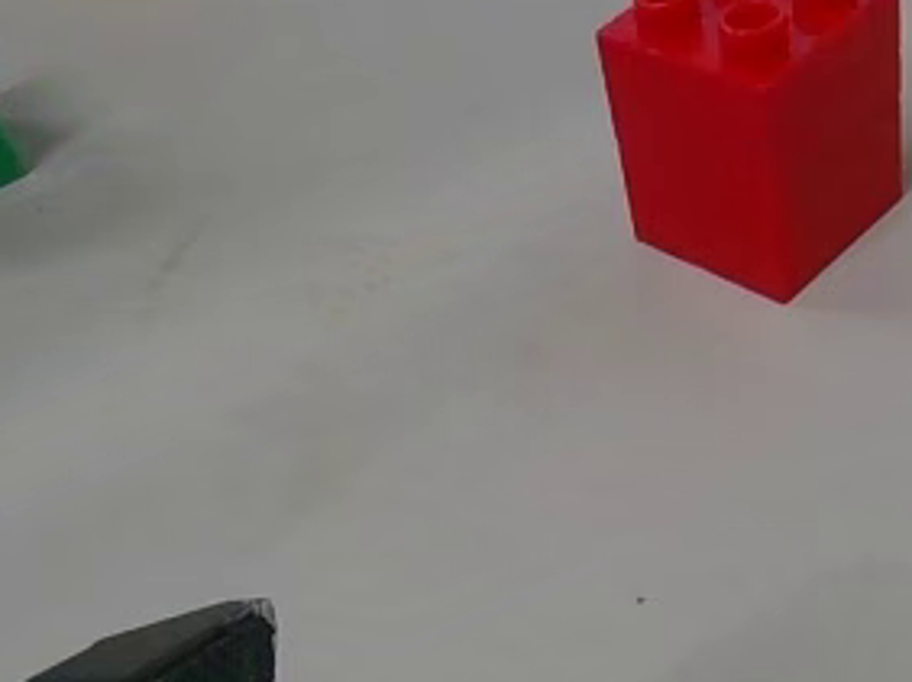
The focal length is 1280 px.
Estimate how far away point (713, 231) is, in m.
0.18
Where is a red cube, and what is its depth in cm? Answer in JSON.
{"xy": [751, 63], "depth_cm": 16.1}
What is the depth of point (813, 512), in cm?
15.3
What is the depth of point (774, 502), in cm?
15.5
